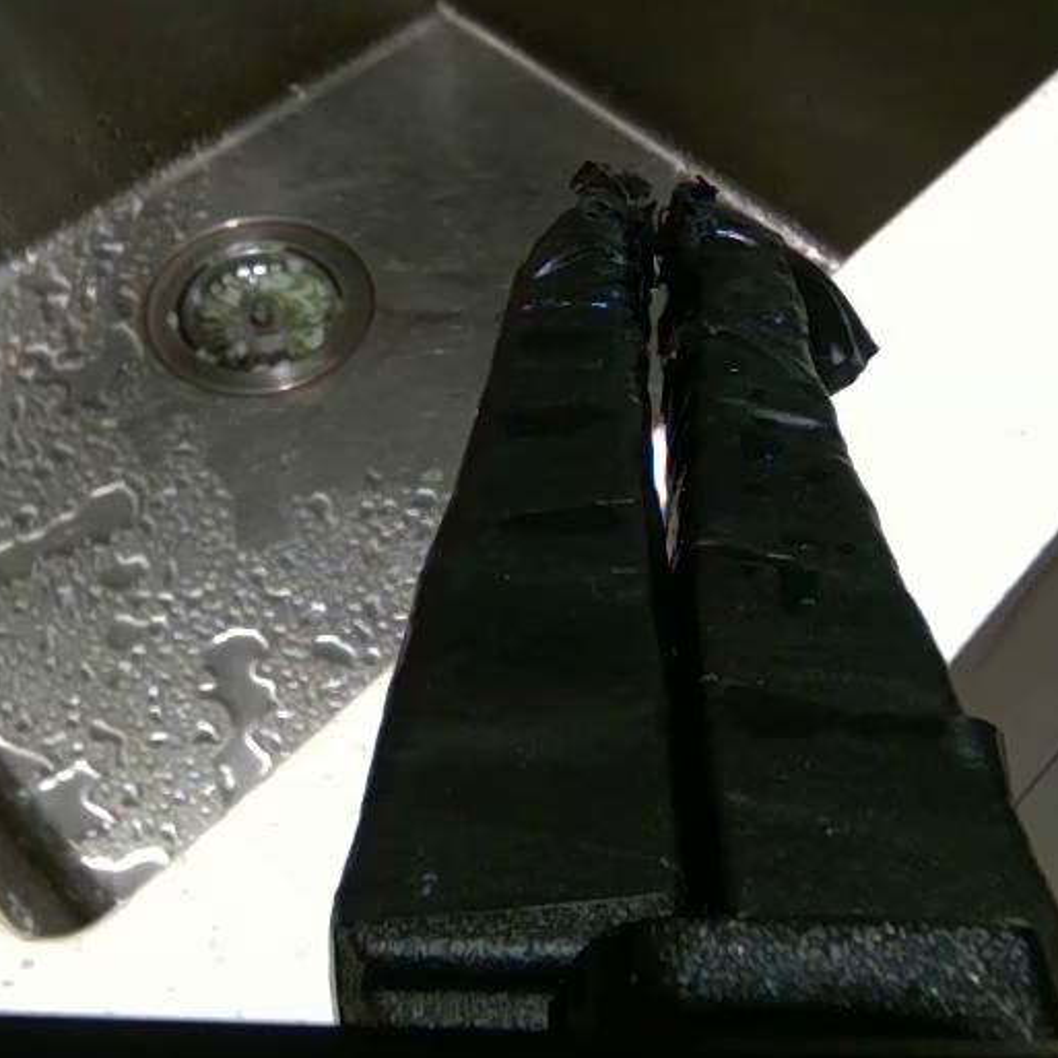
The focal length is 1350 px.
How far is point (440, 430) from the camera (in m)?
0.639
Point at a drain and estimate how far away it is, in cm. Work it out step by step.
Location: (256, 308)
Edges: (145, 306), (372, 306)
Apparent size = 372 - 145 = 227 px
True size ≈ 11.4 cm
Depth = focal length · true size / apparent size = 1350 · 11.4 / 227 = 67.8 cm
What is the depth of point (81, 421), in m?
0.630
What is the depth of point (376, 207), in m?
0.724
